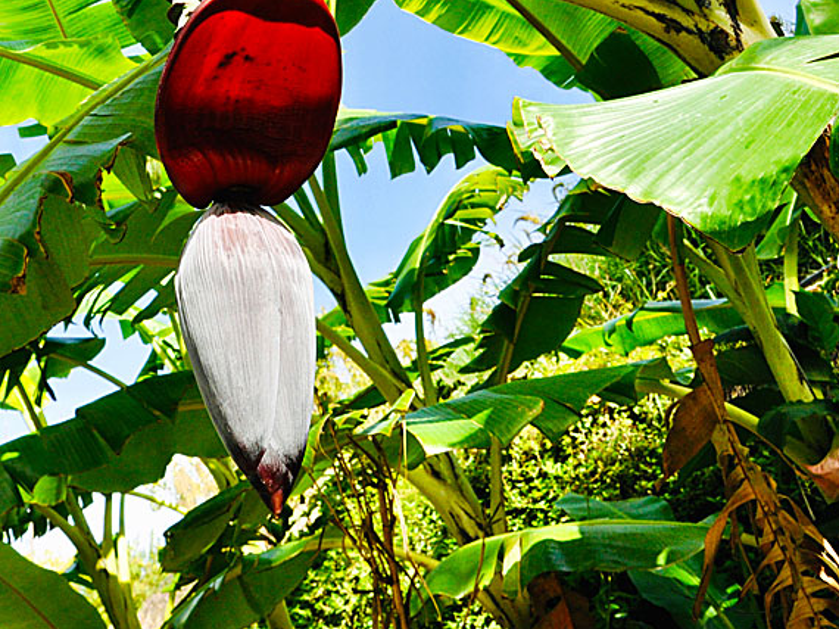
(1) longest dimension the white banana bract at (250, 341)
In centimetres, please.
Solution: 19.0 cm
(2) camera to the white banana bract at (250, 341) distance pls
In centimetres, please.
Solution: 76.1 cm
